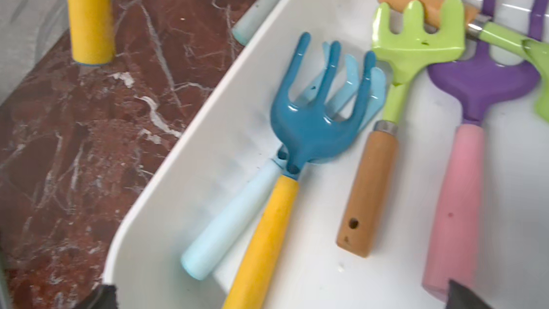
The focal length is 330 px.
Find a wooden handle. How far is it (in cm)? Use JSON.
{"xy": [378, 160], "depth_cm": 22.7}
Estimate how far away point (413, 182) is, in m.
0.232
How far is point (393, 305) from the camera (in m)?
0.206
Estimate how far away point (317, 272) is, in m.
0.233
